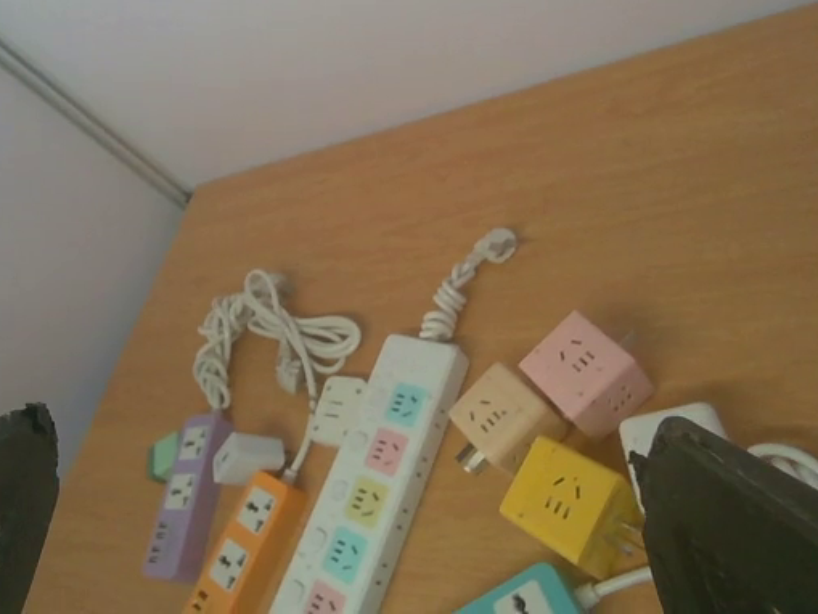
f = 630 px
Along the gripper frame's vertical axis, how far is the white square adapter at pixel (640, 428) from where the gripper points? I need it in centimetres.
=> You'd move 21 centimetres down.
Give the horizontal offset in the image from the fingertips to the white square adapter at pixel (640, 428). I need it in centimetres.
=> About 18 centimetres to the right, I think.
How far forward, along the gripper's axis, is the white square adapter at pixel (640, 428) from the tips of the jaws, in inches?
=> About 9 inches.
